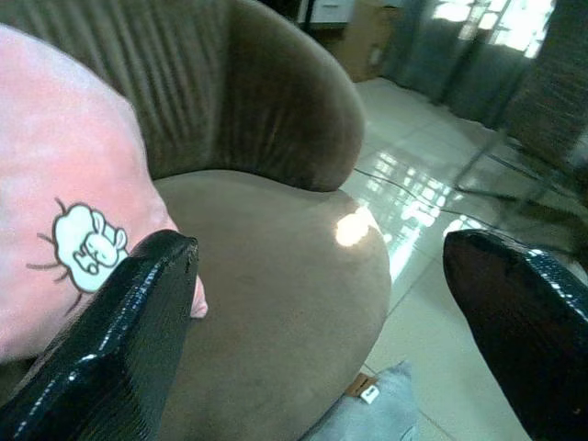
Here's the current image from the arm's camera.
Measured from the camera, the spot at pixel column 162, row 265 is 7.4 cm away.
The scene depth at the spot at pixel column 235, row 310 is 49.9 cm.
The camera's distance to the spot at pixel column 72, row 159 comes out to 36.4 cm.
The scene depth at the spot at pixel column 68, row 274 is 31.3 cm.
The spot at pixel column 558, row 22 has a depth from the camera of 120.0 cm.
The camera's distance to the spot at pixel column 489, row 235 comes out to 8.8 cm.
